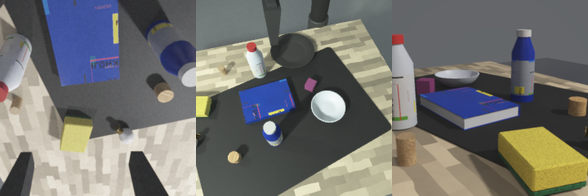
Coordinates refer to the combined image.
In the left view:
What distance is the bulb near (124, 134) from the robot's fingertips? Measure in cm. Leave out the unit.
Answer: 41
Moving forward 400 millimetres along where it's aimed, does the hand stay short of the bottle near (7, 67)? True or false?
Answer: false
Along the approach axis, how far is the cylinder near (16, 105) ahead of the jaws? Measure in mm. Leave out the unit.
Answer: 278
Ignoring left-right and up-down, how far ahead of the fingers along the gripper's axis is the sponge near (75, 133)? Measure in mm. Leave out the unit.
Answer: 281
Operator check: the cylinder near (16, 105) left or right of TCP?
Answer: left
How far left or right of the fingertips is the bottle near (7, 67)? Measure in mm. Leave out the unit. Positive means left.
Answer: +103
